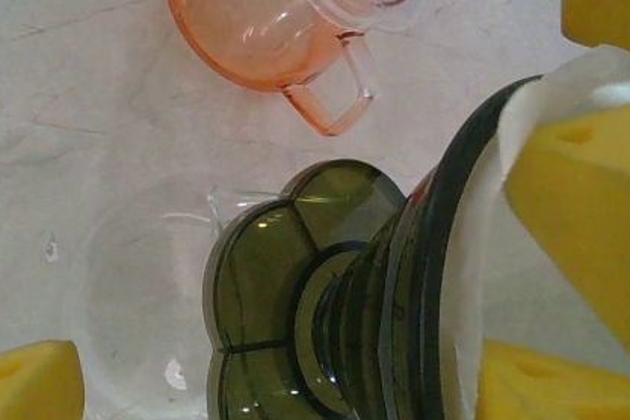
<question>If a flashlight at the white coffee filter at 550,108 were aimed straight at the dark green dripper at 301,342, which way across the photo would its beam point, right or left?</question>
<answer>Left</answer>
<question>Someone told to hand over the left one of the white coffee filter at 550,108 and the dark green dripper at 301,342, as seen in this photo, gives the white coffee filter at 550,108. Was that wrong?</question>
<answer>Yes</answer>
